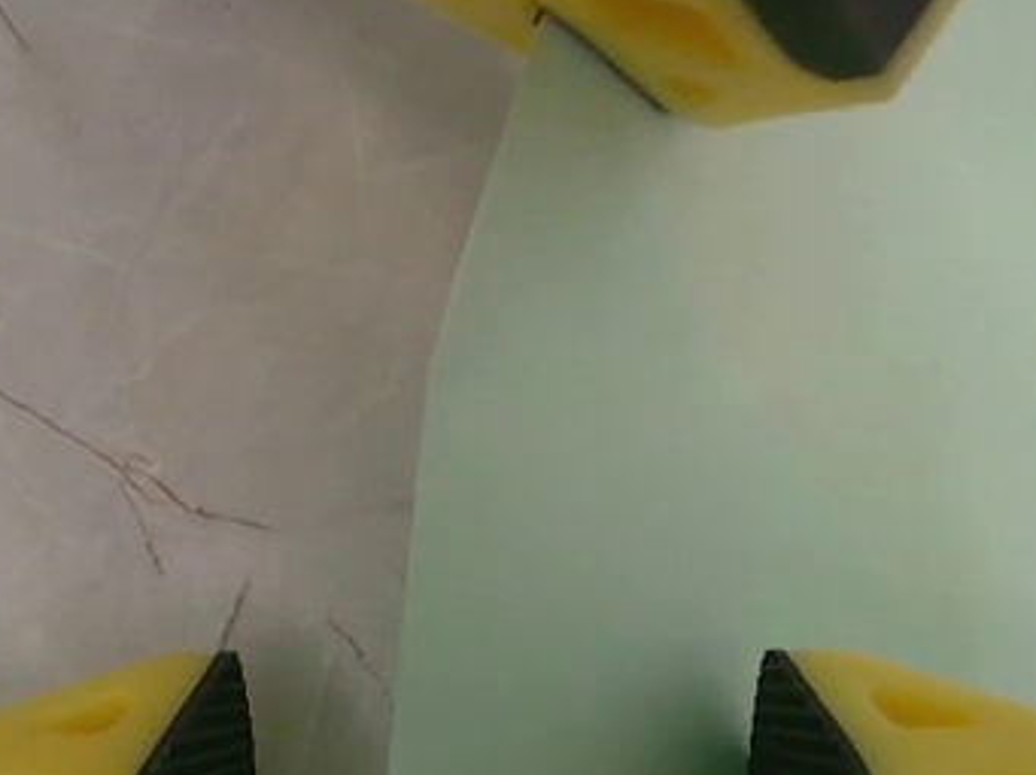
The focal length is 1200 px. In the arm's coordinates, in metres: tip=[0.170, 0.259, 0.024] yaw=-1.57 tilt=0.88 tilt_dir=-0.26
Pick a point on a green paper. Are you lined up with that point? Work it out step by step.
Green paper: at (867, 378)
Going straight down, the gripper lands at: (457, 717)
Gap right in the image ≈ 0.046 m
Gap up in the image ≈ 0.035 m
Image right, in the arm's axes = (cos(yaw), sin(yaw)) = (cos(-1.57), sin(-1.57)) = (0.001, -1.000)
Image up, in the arm's axes = (-sin(yaw), cos(yaw)) = (1.000, 0.001)
Move = gap right × image right + gap up × image up = 0.046 × (0.001, -1.000) + 0.035 × (1.000, 0.001) = (0.035, -0.046) m
New position = tip + move = (0.170, 0.259) + (0.035, -0.046) = (0.205, 0.213) m
Distance to move = √(0.035² + (-0.046)²) = 0.058 m
Lined up (within 0.02 m)? 0.058 ≥ 0.02, so no
